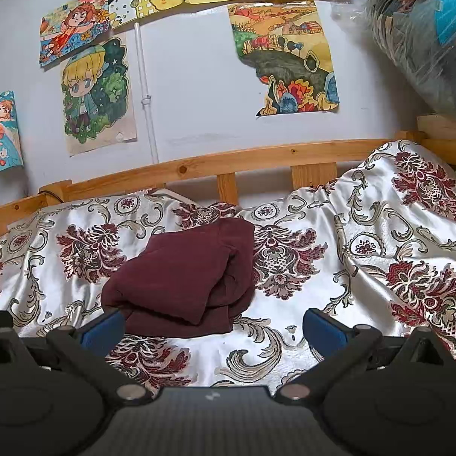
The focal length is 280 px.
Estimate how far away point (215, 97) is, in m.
0.689
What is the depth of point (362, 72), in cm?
58.9
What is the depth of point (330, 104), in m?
0.642
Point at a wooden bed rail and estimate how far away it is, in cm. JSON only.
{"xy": [312, 161], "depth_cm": 63.8}
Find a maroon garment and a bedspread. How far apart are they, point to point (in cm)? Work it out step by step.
Maroon garment: at (188, 284), depth ≈ 35.2 cm
Bedspread: at (395, 246), depth ≈ 35.4 cm
Difference across the image ≈ 30.7 cm
Depth difference = 35.4 - 35.2 = 0.2 cm
Distance = √(difference across the image² + depth difference²) = √(30.7² + 0.2²) = 30.7 cm
